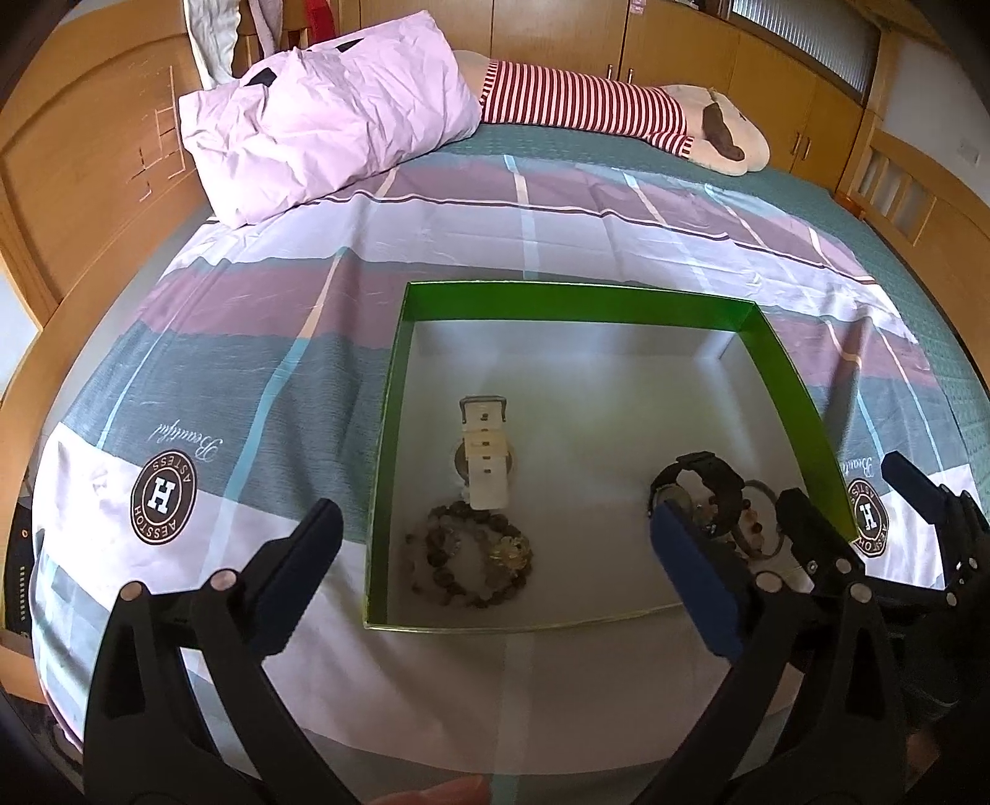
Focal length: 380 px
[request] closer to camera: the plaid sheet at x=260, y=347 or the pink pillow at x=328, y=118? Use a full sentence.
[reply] In the comparison between the plaid sheet at x=260, y=347 and the pink pillow at x=328, y=118, the closer to the camera is the plaid sheet.
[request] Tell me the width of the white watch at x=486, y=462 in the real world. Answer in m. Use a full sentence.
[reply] To fit around the white watch at x=486, y=462, the fingers should spread 0.022 m.
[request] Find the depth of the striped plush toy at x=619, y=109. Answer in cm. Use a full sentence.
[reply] The camera sees the striped plush toy at x=619, y=109 at a depth of 70.3 cm.
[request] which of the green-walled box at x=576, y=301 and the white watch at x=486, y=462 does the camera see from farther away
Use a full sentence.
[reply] Comparing the green-walled box at x=576, y=301 with the white watch at x=486, y=462, the object at greater depth is the green-walled box.
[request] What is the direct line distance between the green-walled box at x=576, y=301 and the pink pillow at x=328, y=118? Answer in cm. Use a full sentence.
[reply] Going straight from the green-walled box at x=576, y=301 to the pink pillow at x=328, y=118 covers 48.1 cm.
